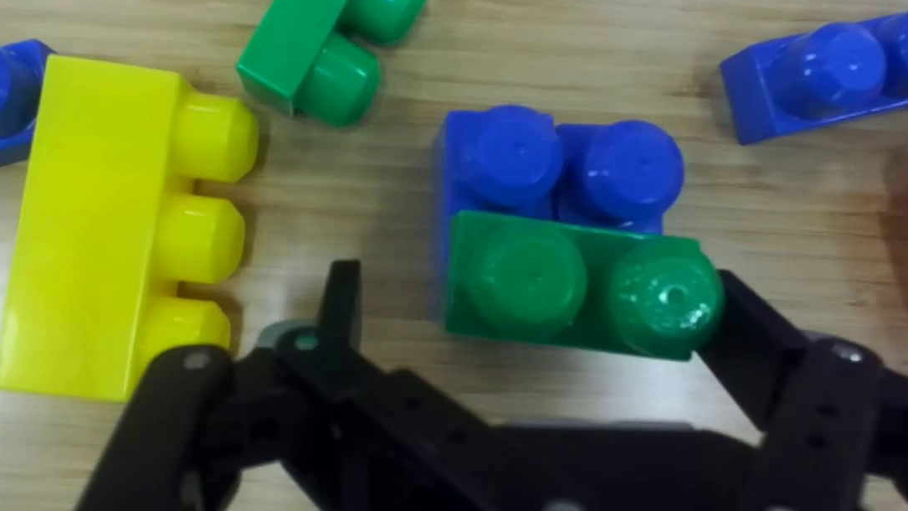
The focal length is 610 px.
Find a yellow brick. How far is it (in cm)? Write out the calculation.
Position in the image: (94, 234)
Endpoints: (106, 401), (159, 70)
Apparent span = √((159 − 106)² + (401 − 70)²) = 335 px
Actual span ≈ 9.4 cm
Distance from the camera = focal length × actual span / apparent span = 610 × 9.4 / 335 = 17.1 cm
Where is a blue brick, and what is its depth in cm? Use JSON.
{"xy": [514, 158], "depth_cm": 15.2}
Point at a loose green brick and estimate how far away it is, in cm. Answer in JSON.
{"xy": [320, 17], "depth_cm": 18.0}
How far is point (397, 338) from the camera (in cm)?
20.8
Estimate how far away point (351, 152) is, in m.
0.210
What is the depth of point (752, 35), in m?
0.222
